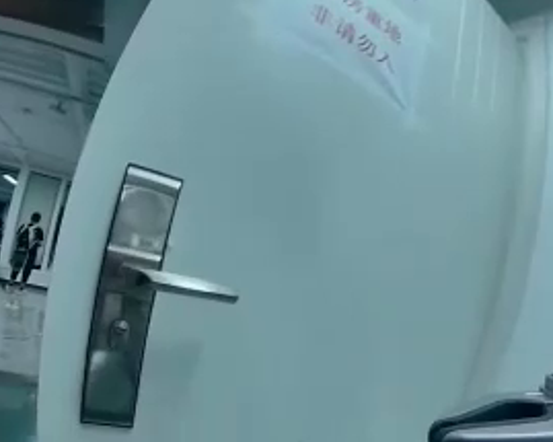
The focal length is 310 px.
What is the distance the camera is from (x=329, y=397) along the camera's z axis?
0.47 m

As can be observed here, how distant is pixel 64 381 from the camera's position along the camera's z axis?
1.048 ft

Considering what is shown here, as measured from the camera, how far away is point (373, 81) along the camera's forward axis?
56.3cm

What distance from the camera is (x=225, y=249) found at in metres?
0.43

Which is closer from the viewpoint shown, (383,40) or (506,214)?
(383,40)

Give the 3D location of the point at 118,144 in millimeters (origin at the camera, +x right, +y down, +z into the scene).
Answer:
(-195, -102, 385)

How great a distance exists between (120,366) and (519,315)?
0.84 m

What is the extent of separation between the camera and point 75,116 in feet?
10.04

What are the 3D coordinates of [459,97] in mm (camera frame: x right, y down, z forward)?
(407, -307, 670)

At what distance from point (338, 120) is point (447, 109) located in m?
0.31

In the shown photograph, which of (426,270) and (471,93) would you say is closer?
(426,270)

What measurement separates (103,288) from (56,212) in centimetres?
445.7

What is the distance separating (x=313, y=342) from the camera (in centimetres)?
46.7

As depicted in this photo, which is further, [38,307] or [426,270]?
[38,307]

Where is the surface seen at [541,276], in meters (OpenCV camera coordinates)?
(0.640, 0.092, 0.602)

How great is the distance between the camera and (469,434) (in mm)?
138

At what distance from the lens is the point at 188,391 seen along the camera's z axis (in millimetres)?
381

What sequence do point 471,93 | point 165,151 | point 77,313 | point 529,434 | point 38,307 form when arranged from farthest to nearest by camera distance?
point 38,307
point 471,93
point 165,151
point 77,313
point 529,434

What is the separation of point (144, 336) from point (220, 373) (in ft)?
0.40

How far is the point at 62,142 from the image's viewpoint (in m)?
3.61

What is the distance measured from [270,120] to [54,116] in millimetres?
3632

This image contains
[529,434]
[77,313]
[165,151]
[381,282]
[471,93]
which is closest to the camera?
[529,434]

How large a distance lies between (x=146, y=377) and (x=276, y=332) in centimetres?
19.7
